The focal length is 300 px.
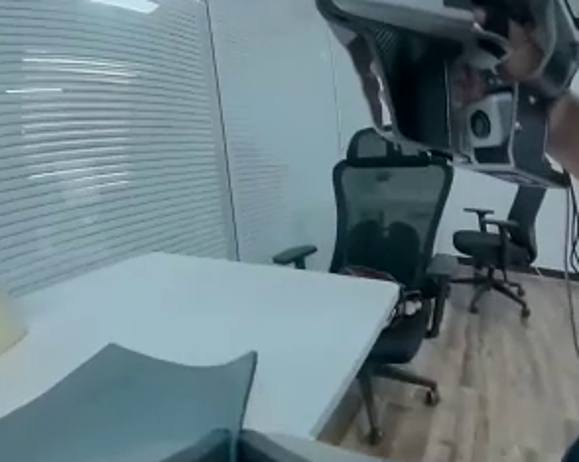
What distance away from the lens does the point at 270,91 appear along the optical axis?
1.19m

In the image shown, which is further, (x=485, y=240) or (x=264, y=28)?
(x=485, y=240)

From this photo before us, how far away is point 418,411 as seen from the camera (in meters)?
1.05

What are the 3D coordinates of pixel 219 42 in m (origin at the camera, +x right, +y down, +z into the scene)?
(-0.209, -0.647, 0.931)

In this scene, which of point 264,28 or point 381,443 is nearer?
point 381,443

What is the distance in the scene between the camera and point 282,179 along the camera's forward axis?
1.28 m

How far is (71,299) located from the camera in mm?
421

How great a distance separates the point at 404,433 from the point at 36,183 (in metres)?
1.38

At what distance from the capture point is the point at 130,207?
0.68 meters

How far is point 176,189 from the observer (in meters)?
0.81

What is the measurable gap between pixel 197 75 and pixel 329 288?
78.2 centimetres

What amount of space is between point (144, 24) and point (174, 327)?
815mm

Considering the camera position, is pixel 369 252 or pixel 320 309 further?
pixel 369 252

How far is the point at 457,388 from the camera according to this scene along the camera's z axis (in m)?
1.17

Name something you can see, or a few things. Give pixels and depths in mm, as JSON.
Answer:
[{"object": "black office chair", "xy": [392, 223], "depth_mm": 1233}]

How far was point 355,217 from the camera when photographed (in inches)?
51.90

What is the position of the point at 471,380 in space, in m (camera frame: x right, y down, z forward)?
(0.883, 0.653, 1.217)

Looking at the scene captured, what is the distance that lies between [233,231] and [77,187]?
54.2 centimetres
